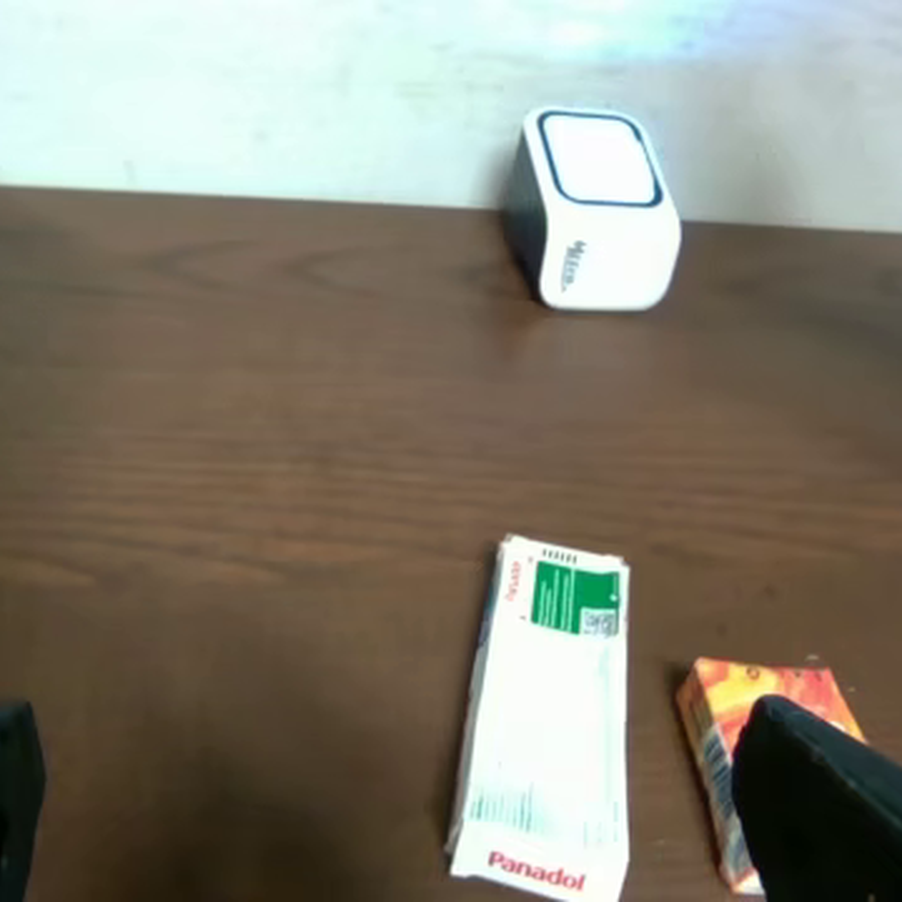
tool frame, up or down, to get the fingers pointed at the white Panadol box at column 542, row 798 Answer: Go down.
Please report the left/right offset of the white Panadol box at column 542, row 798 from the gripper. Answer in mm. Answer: Maybe 49 mm right.
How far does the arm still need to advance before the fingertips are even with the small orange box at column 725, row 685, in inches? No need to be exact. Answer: 6 in from the fingertips.
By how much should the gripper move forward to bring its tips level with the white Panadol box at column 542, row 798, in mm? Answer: Approx. 111 mm.
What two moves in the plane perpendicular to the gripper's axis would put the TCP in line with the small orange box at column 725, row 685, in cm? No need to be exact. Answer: Shift 12 cm right and 13 cm down.
